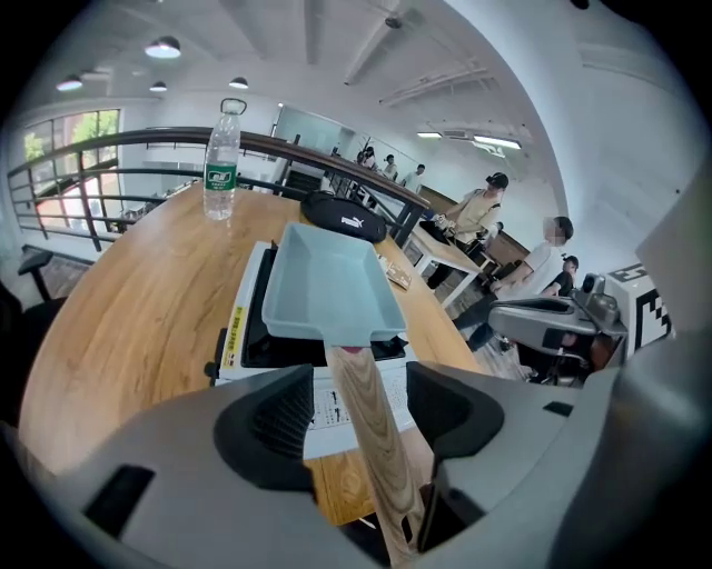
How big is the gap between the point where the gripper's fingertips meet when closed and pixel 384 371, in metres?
0.11

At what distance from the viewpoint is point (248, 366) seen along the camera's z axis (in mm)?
142

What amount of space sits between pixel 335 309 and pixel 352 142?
6.97 meters

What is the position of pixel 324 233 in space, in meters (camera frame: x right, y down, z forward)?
(-0.056, -0.085, 0.280)

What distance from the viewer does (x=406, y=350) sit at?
23.9 cm

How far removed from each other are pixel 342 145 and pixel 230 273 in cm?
683.3

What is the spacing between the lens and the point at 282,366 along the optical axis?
0.16m

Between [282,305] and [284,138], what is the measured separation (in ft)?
22.36

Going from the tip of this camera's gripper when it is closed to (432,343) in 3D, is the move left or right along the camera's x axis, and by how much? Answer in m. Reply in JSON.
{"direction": "right", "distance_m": 0.181}

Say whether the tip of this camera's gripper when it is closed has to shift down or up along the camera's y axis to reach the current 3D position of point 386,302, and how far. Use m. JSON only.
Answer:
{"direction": "up", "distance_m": 0.026}

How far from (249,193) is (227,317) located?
0.62 m

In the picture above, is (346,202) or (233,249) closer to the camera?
(233,249)

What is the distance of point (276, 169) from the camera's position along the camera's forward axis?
368.3 cm

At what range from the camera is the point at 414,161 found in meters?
5.09

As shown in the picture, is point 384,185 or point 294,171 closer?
point 384,185

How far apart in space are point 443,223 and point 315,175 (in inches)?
210.87

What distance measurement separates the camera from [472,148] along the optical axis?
369.0cm

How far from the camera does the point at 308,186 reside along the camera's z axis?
16.345 ft

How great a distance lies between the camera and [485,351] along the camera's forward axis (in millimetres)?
1794

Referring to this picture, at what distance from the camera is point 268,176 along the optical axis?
12.228 ft

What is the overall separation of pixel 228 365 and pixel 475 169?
6221mm

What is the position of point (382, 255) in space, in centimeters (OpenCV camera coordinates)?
(9.9, -11.1, 64.8)

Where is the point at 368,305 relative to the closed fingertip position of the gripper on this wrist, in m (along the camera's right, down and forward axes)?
(0.009, -0.022, 0.132)

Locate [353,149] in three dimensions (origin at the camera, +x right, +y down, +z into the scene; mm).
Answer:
(-134, -4804, 5079)

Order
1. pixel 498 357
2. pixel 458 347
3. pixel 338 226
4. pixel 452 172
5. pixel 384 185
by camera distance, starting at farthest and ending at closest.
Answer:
pixel 452 172 > pixel 498 357 > pixel 384 185 > pixel 338 226 > pixel 458 347

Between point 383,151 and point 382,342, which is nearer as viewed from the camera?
point 382,342

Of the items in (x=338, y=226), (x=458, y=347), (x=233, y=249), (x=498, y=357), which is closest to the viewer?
(x=233, y=249)
